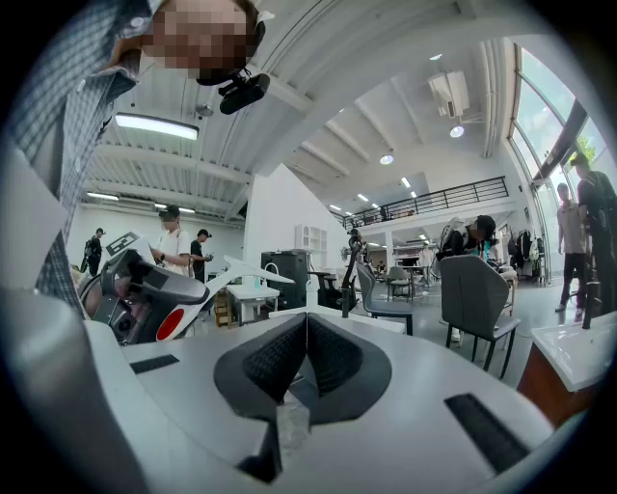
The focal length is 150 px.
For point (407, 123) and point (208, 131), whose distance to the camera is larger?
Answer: Farther: point (407, 123)
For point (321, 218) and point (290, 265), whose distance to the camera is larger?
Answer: Farther: point (321, 218)
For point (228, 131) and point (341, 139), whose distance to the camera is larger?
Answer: Farther: point (341, 139)
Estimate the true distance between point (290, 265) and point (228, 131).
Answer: I'd say 2.14 metres.
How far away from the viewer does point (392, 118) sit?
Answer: I'd estimate 3.73 metres.
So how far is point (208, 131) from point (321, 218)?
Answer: Best guess: 3.44 metres.
